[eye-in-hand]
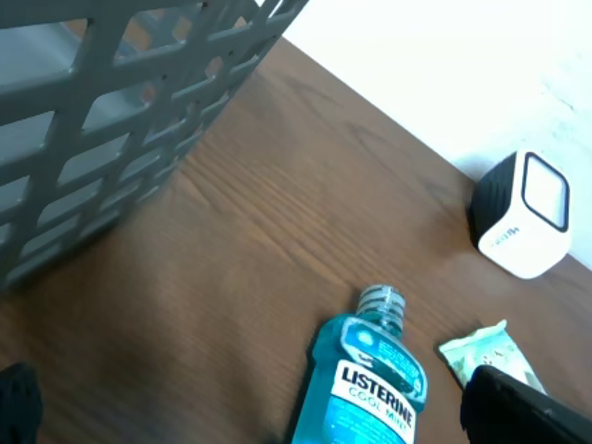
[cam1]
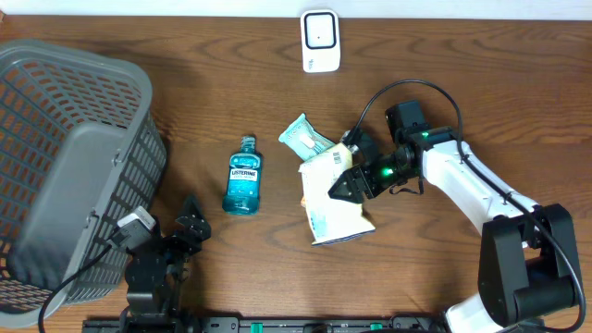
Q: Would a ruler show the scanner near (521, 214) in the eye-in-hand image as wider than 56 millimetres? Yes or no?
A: Yes.
